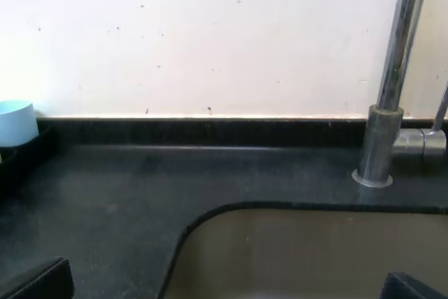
(1) Does the sink basin near (280, 270) appear on the left or right relative to the tool tip? Return JSON.
Solution: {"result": "right"}
(2) On which side, left or right, of the fingers is the faucet near (391, 140)? Return JSON.
Solution: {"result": "right"}
(3) After going 50 cm forward, am I still short of the sink basin near (280, 270)? Return JSON.
Solution: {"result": false}
(4) Along the tool's pointing axis, how far past the tip is the faucet near (391, 140) in centimetres? Return JSON.
Solution: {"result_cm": 27.7}
